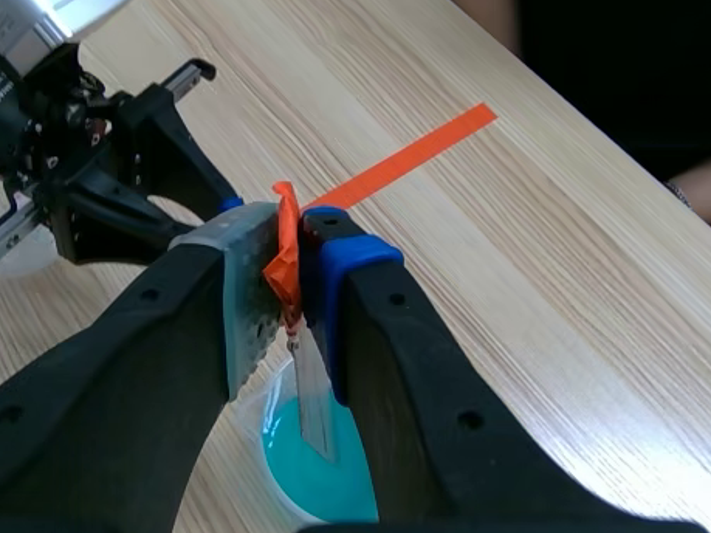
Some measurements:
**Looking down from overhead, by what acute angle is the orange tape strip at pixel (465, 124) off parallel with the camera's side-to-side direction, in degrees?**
36

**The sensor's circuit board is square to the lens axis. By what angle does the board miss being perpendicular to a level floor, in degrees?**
65

